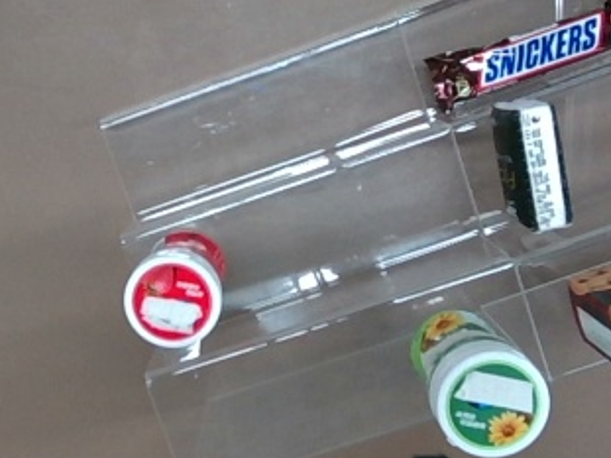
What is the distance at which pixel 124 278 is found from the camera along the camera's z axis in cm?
58.9

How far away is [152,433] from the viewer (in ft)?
2.004

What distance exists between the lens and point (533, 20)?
0.557 m

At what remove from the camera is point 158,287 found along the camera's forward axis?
16.72 inches

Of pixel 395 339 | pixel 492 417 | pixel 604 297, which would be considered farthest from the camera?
pixel 395 339

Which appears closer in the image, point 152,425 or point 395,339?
point 395,339

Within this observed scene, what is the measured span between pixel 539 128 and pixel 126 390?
36.3cm

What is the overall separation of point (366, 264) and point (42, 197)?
0.817 feet

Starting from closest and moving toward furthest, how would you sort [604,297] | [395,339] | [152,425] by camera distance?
[604,297] → [395,339] → [152,425]

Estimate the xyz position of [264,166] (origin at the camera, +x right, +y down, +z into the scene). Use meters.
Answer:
(-0.030, -0.046, 0.569)

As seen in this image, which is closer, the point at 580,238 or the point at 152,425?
the point at 580,238

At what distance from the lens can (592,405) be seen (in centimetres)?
60.8

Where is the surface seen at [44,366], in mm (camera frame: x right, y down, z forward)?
(-204, 107, 599)

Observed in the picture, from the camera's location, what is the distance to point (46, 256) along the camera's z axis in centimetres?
58.4

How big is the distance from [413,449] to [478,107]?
0.871 ft

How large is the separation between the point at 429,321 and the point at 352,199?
15.4 cm

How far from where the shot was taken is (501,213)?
22.94 inches

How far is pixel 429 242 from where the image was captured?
22.99 inches

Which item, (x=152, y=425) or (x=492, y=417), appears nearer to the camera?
(x=492, y=417)

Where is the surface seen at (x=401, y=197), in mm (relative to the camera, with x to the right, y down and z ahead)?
(70, -23, 580)

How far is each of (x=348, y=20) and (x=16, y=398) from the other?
38.5 centimetres

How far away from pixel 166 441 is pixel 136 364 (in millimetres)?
65

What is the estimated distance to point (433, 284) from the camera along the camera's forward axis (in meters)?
0.550
